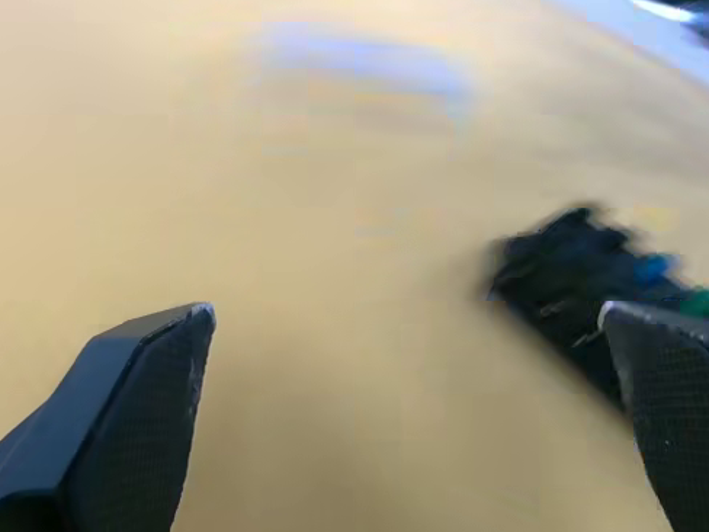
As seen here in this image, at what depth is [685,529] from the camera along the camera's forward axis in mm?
75

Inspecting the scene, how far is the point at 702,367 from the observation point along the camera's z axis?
0.073 m

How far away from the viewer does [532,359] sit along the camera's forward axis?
0.597 feet

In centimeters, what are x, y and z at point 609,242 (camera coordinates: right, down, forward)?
(8.4, -0.8, 18.7)

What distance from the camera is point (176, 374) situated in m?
0.082

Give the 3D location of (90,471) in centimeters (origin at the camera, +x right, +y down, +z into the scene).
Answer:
(-2.7, 2.1, 5.8)

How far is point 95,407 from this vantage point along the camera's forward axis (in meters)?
0.062

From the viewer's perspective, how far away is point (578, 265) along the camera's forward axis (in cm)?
17.9

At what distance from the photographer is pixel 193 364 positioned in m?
0.091

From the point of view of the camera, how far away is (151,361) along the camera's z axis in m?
0.073

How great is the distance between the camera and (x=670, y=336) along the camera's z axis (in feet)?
0.266

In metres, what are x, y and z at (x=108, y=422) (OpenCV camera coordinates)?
(-0.027, 0.017, 0.062)
